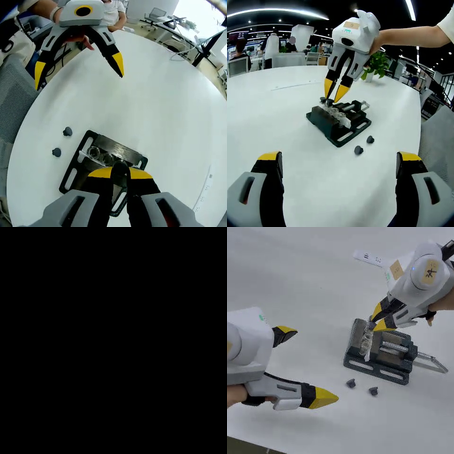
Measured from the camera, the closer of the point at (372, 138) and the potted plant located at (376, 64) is the point at (372, 138).
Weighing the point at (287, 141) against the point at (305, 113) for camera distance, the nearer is the point at (287, 141).
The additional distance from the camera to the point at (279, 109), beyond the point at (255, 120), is 6.5 centimetres.
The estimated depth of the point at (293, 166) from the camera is 14.5 centimetres.
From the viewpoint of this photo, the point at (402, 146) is 23.5 centimetres away.
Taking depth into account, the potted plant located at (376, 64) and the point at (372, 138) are 64.9 centimetres apart.
